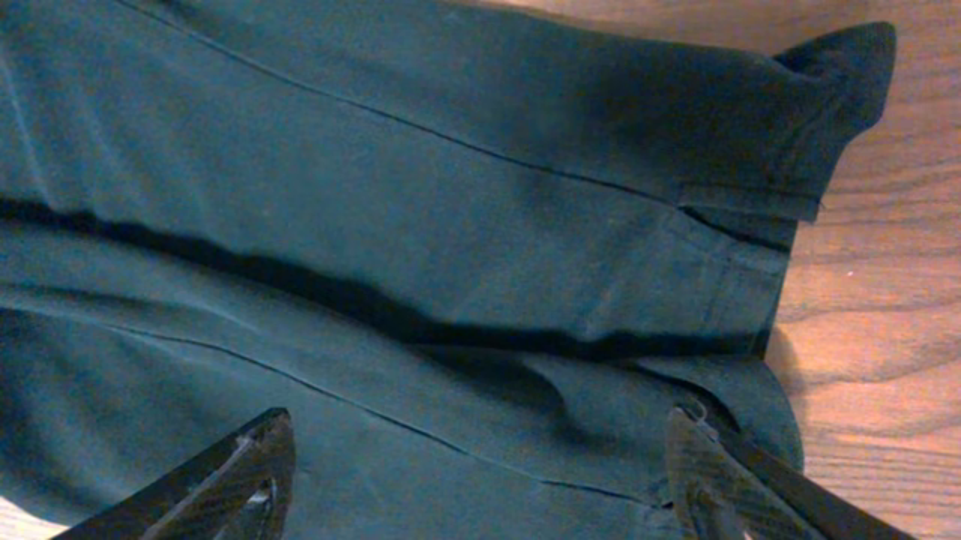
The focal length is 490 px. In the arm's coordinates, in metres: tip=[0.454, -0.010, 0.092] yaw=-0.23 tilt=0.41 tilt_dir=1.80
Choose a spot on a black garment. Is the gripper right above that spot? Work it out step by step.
Black garment: at (409, 218)
Spot straight below the gripper: (524, 339)
Gap right in the picture ≈ -0.048 m
Gap up in the picture ≈ 0.048 m
Picture right, in the arm's axes = (cos(yaw), sin(yaw)) = (cos(-0.23), sin(-0.23)) = (0.974, -0.228)
Picture up, in the arm's axes = (-sin(yaw), cos(yaw)) = (0.228, 0.974)
Move = gap right * picture right + gap up * picture up = -0.048 * (0.974, -0.228) + 0.048 * (0.228, 0.974) = (-0.036, 0.058) m
Goal = tip + move = (0.454, -0.010) + (-0.036, 0.058) = (0.418, 0.048) m
Length of the move = sqrt((-0.036)^2 + 0.058^2) = 0.068 m
Lined up (within 0.02 m)? 0.068 >= 0.02, so no
